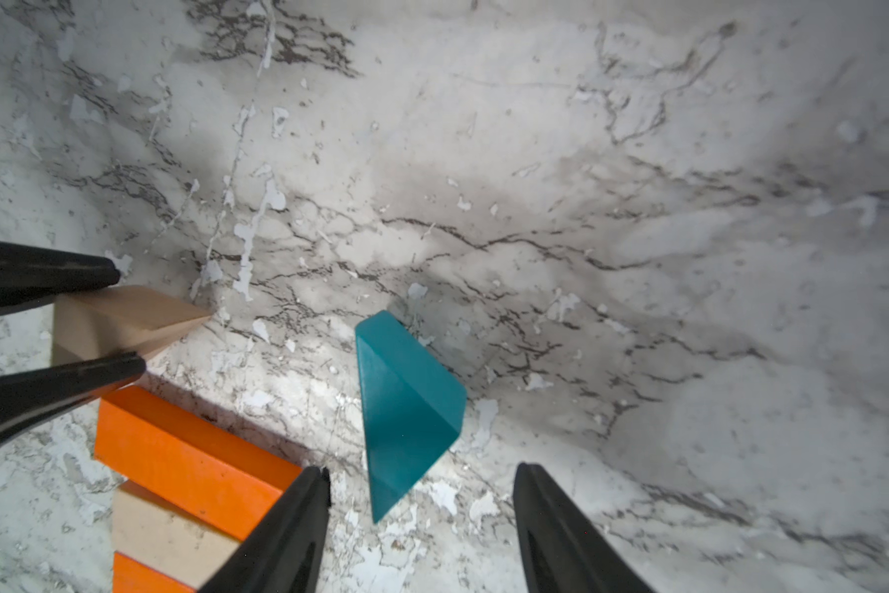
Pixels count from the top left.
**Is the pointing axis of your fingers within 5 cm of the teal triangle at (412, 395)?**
Yes

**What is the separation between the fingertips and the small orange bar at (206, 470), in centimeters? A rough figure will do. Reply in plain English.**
Straight-line range from the fingertips to the small orange bar at (206, 470): 9 cm.

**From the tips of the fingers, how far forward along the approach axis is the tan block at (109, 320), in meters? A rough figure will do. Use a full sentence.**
Measured along the approach axis, the fingertips are short of the tan block at (109, 320) by 0.03 m.

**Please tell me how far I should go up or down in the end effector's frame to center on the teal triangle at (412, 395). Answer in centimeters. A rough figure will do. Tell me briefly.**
It's 3 cm up in the gripper's frame.

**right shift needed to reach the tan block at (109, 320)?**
No

